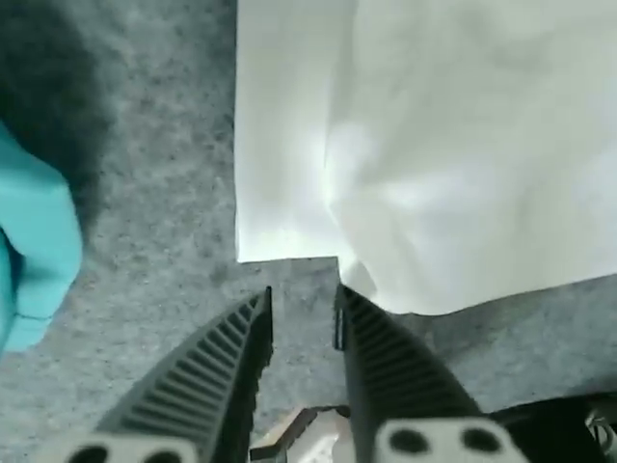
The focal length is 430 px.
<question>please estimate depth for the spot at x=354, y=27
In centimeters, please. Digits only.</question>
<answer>11.7</answer>
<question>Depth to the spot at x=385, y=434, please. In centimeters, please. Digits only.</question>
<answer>7.3</answer>
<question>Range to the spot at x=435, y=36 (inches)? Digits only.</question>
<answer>4.7</answer>
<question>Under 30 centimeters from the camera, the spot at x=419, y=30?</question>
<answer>Yes</answer>
